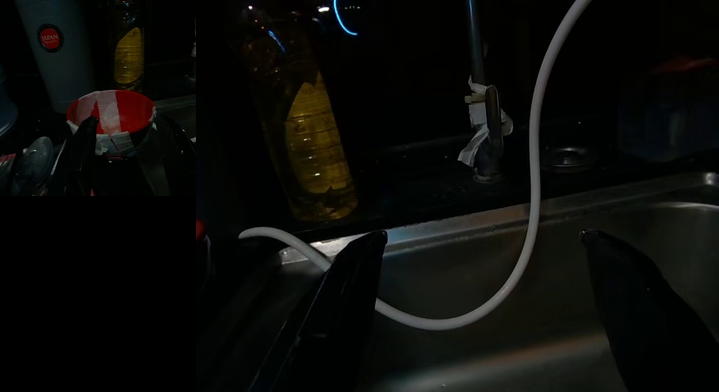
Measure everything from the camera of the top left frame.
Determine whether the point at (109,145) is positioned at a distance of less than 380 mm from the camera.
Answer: Yes.
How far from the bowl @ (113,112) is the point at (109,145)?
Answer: 117 mm.
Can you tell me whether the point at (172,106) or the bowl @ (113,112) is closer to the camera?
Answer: The bowl @ (113,112).
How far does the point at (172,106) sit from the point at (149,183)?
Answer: 261 mm.
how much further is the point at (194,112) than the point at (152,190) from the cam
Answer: 228 mm.
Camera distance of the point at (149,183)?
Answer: 210 mm.
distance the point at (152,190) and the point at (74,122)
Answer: 140 mm.
